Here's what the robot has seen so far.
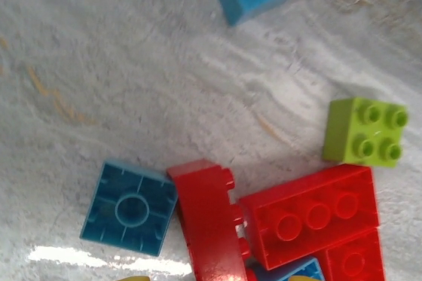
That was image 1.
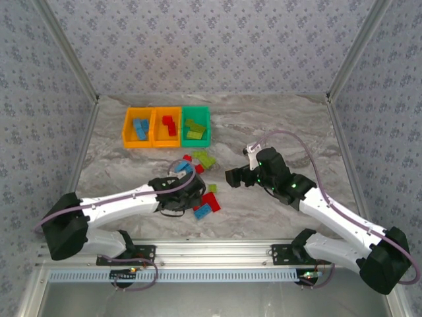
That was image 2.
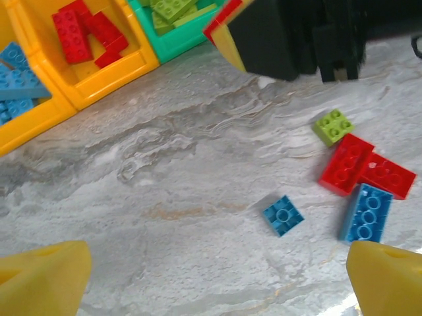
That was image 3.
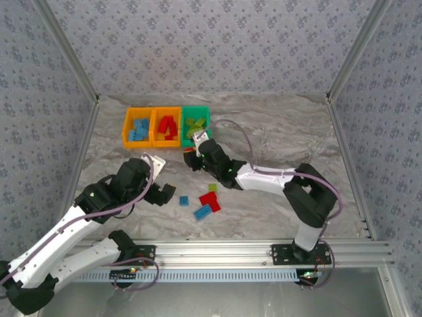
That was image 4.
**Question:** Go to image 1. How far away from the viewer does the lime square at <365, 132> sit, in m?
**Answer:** 0.143 metres

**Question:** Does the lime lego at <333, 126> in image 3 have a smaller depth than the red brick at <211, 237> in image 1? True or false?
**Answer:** false

